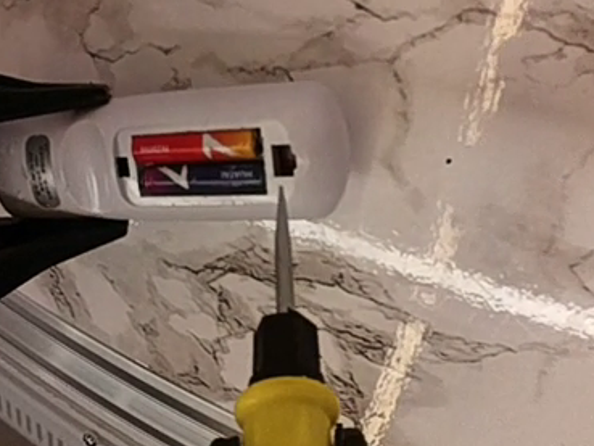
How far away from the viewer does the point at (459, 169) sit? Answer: 19.3 cm
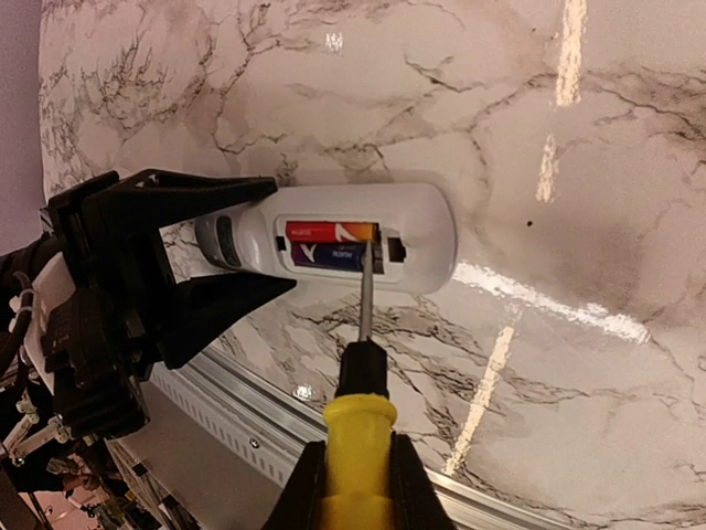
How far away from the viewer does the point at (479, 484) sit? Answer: 17.8 cm
